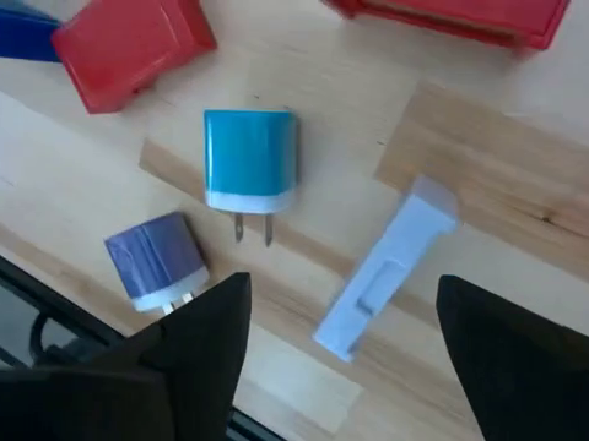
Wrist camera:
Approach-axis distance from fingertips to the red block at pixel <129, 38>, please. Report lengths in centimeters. 6.8 cm or so.
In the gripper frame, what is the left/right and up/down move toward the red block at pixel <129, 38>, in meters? The alignment correction needed for the red block at pixel <129, 38> in the tool frame is 0.078 m left and 0.068 m up.
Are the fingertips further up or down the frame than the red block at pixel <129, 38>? In the frame, the fingertips appear further down.
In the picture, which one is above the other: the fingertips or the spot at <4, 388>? The fingertips appear above the spot at <4, 388> in the picture.
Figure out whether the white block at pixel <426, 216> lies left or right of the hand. Confirmed: right.
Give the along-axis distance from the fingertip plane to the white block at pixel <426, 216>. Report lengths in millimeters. The white block at pixel <426, 216> is 11 mm ahead.
